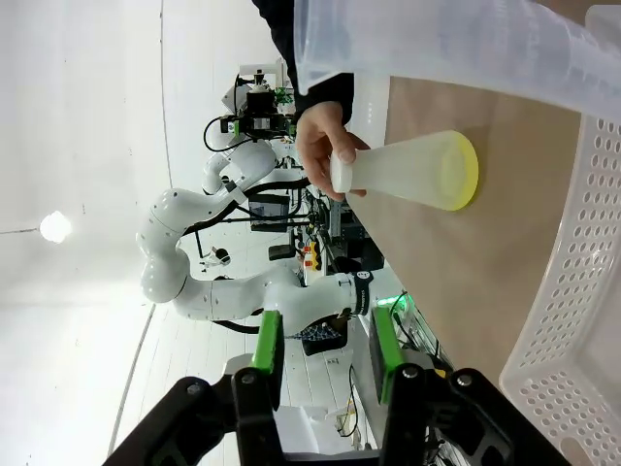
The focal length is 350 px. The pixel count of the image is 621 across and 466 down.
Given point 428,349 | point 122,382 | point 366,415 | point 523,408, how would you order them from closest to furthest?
1. point 523,408
2. point 428,349
3. point 366,415
4. point 122,382

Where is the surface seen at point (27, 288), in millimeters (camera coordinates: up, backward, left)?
(-665, -3518, 3758)

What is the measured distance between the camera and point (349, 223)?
2.149 meters

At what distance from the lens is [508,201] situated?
33.8cm

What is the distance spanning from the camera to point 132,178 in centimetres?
396.0

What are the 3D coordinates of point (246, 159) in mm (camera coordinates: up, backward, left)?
(184, -802, 154)

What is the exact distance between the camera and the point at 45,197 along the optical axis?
3717 mm

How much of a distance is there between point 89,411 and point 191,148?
3105 millimetres

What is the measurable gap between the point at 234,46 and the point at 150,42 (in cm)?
99.1

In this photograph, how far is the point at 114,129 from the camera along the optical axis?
3641 millimetres

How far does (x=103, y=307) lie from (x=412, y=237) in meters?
3.907

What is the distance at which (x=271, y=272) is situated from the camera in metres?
0.996

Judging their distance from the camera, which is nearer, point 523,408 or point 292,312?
point 523,408

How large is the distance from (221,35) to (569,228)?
4204mm

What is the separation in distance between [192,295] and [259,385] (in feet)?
2.778

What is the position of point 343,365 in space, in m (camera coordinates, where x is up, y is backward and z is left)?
(-1.119, -2.956, -0.268)

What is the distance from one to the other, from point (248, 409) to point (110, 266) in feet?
16.451

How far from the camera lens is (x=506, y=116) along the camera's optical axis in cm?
32.3

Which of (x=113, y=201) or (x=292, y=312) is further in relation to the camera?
(x=113, y=201)

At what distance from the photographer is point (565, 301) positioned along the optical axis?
0.211m

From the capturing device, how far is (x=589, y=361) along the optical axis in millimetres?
222

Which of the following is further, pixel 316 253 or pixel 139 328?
pixel 139 328

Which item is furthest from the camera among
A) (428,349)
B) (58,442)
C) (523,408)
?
(58,442)
